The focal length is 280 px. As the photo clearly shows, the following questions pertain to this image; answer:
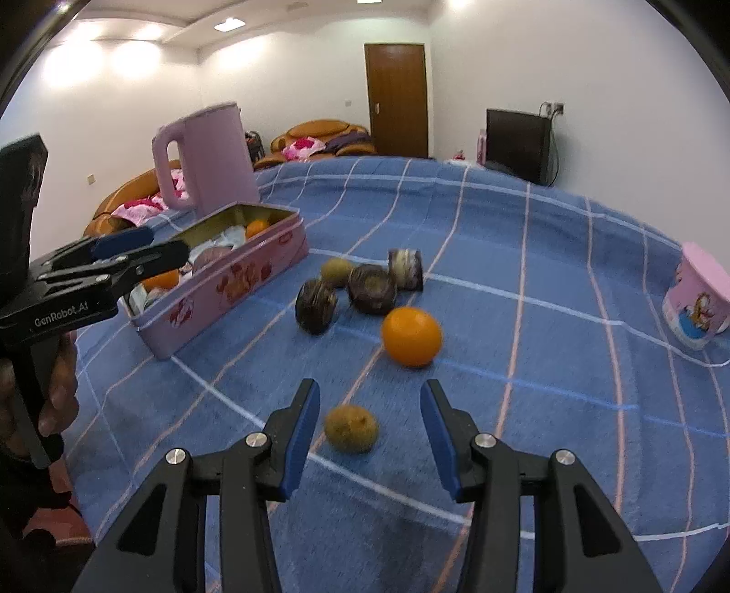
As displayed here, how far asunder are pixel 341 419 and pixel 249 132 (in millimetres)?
4652

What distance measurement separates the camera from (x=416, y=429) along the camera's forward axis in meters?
0.143

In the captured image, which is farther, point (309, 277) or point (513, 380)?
point (309, 277)

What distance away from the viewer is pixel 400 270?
0.224m

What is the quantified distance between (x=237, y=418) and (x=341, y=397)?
6.7 centimetres

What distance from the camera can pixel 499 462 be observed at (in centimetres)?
6.1

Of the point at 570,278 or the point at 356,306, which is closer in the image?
the point at 356,306

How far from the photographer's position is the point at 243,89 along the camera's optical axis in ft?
9.503

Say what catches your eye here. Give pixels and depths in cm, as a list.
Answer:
- blue checked table (525, 256): 27.3 cm
- small brownish-green fruit (350, 428): 12.7 cm
- pink kettle (205, 158): 36.2 cm

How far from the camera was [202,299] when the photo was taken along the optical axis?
8.30 inches

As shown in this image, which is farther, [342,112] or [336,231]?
[342,112]

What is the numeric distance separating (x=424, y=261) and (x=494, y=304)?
0.086 metres

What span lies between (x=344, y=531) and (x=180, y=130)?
0.544m

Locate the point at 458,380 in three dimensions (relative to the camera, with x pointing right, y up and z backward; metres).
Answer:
(0.056, -0.041, -0.165)

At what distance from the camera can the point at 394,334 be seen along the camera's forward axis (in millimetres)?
167

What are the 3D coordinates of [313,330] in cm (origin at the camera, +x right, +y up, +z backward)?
(-4.0, -1.2, -20.0)

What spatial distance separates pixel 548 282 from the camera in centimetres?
23.5

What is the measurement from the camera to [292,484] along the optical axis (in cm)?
6.4
